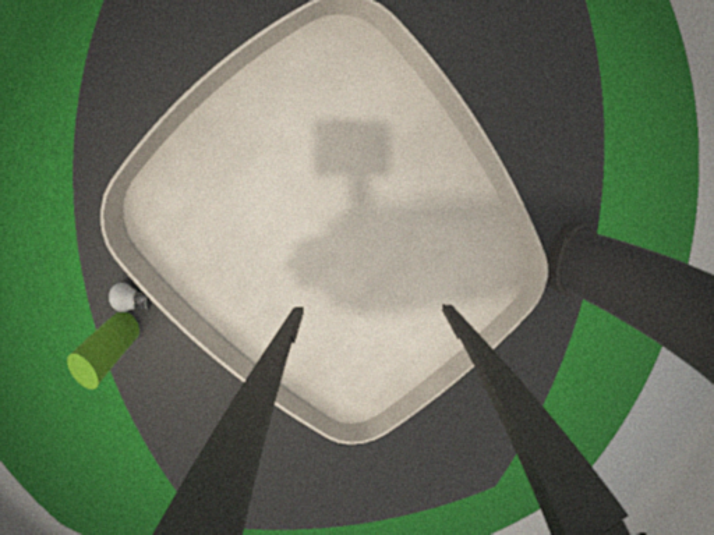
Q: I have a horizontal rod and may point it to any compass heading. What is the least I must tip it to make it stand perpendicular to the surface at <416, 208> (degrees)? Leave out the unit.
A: 90
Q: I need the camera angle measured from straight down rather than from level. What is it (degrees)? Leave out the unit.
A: 20
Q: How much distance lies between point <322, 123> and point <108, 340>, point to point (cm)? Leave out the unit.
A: 24.2
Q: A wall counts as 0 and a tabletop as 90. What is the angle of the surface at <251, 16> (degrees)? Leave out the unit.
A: 90
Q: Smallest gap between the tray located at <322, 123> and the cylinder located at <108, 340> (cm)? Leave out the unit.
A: 5.4
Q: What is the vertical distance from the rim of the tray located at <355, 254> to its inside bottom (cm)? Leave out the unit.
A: 2.8
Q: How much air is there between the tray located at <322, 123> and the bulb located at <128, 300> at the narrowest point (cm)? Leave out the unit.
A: 1.2
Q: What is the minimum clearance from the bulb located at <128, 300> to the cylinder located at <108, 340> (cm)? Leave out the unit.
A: 0.9
